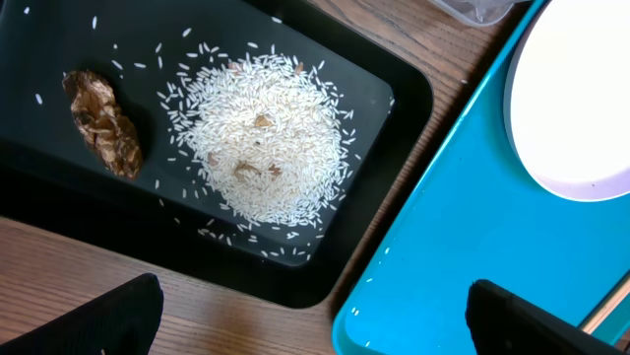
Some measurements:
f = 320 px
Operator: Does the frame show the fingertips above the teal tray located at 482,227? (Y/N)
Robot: N
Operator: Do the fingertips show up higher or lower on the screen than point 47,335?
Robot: higher
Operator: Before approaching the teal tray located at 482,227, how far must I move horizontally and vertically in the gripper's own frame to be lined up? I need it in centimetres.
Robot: 15 cm right and 9 cm down
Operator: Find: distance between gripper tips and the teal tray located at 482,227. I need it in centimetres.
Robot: 24 cm
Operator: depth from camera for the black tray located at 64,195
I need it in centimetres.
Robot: 22 cm
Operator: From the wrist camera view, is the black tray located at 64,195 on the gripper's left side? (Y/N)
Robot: Y
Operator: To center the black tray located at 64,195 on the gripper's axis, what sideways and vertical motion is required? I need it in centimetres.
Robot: 17 cm left and 3 cm down
